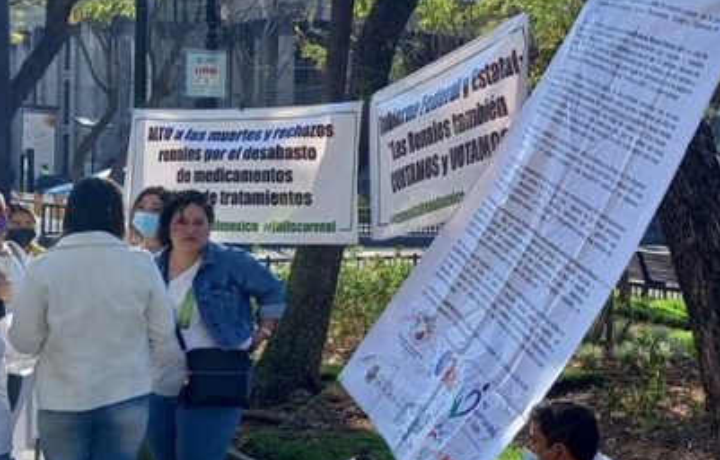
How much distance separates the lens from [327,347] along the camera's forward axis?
11.1m

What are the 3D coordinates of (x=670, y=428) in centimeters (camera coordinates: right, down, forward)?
(201, 128, 806)

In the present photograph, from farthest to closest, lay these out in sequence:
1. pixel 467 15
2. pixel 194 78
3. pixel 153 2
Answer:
pixel 153 2, pixel 467 15, pixel 194 78

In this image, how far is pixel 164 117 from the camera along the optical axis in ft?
24.0

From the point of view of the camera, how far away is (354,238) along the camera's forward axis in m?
6.75

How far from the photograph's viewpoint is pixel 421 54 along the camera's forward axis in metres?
24.2

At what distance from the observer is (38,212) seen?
25.1 metres

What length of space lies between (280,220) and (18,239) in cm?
142

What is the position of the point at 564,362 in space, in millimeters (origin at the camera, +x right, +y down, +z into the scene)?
(503, 324, 3067)

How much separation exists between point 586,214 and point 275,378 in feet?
18.8

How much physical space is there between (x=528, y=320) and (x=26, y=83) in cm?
1121

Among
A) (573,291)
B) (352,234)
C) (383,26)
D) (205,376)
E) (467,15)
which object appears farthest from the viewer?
(467,15)

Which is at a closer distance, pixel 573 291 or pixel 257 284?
pixel 573 291

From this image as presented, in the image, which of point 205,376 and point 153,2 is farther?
point 153,2

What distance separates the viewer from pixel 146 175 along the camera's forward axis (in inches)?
291

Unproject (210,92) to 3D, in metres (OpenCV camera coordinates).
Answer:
(-1.34, -1.23, 11.22)

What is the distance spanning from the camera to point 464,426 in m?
3.40

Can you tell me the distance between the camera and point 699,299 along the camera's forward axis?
480cm

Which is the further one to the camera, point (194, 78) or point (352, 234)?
point (194, 78)

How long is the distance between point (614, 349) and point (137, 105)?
4373mm

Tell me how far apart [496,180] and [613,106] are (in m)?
0.62

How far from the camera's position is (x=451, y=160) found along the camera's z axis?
5.10 m

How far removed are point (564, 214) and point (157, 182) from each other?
4.34m
